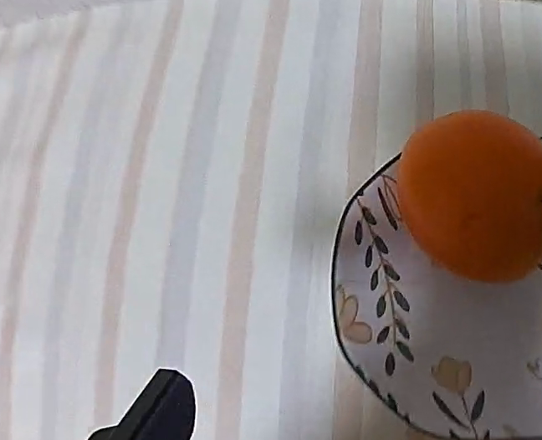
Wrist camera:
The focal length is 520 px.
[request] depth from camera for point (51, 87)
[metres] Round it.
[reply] 0.35 m
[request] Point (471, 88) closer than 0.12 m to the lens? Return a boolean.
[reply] false
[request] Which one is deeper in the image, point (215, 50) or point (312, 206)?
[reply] point (215, 50)
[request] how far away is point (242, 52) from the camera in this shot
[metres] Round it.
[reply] 0.33 m
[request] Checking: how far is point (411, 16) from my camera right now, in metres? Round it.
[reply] 0.31 m
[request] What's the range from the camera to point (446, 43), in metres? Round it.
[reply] 0.30 m
